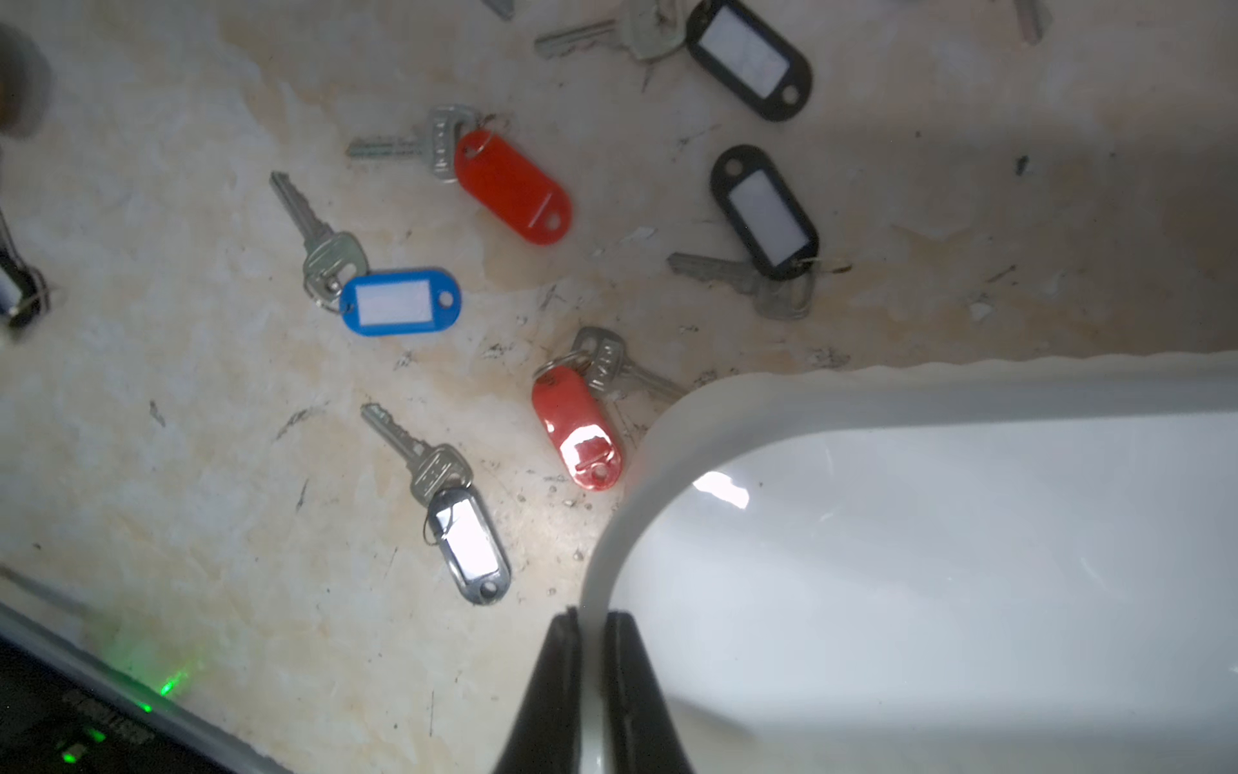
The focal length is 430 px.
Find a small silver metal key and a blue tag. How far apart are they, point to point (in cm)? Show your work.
Small silver metal key: pixel (647, 28), depth ~ 15.3 cm
Blue tag: pixel (397, 302), depth ~ 16.9 cm
Offset across the image ~ 13.0 cm
Depth offset = 16.9 - 15.3 = 1.6 cm
Distance = sqrt(offset across the image**2 + depth offset**2) = sqrt(13.0**2 + 1.6**2) = 13.1 cm
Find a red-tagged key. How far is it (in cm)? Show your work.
Location: (496, 173)
Edge pixels: (459, 144), (566, 231)
Apparent size = sqrt((566 - 459)**2 + (231 - 144)**2) = 138 px
Actual size ~ 5.0 cm
Depth = focal length * actual size / apparent size = 430 * 5.0 / 138 = 15.6 cm
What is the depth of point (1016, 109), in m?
0.146
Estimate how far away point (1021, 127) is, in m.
0.146
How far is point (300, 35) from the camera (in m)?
0.165
